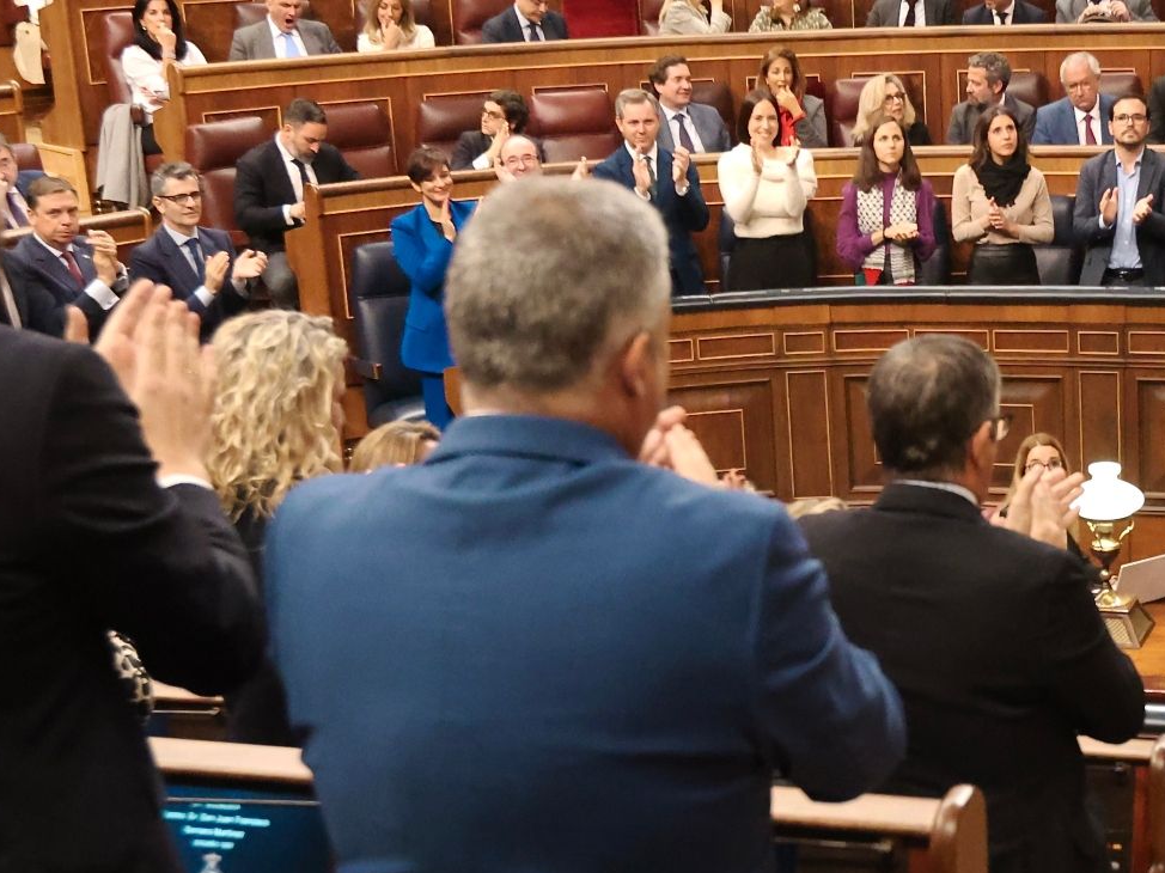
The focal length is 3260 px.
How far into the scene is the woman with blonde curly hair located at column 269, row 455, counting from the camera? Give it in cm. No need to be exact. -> 497 centimeters
